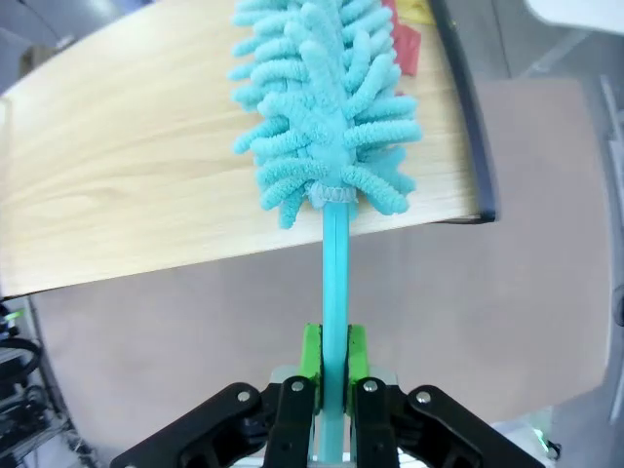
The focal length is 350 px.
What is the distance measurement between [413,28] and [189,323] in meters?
0.56

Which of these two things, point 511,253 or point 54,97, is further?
point 511,253

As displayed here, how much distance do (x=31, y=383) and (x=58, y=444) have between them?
449mm

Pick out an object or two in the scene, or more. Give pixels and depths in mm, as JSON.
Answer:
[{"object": "duster", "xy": [321, 107], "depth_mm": 121}, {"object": "top board", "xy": [127, 184], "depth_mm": 213}]

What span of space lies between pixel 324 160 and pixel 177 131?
130 millimetres

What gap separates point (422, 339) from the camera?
532mm

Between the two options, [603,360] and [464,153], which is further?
[603,360]

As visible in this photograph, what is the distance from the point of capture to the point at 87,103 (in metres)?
0.22

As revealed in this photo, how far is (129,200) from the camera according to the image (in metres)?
0.21

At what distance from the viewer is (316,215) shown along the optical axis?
0.20 m

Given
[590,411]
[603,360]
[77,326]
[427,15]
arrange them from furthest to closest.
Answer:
1. [590,411]
2. [77,326]
3. [603,360]
4. [427,15]

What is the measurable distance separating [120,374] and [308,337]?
66.0 cm

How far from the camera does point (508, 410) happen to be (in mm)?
518

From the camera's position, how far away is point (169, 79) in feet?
0.68

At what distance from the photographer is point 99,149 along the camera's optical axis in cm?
21.6

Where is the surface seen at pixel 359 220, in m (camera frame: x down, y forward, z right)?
(-0.012, 0.194, 0.027)

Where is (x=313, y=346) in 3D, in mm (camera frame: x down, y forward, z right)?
(38, 126, 1)

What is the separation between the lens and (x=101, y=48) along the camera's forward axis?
214 millimetres
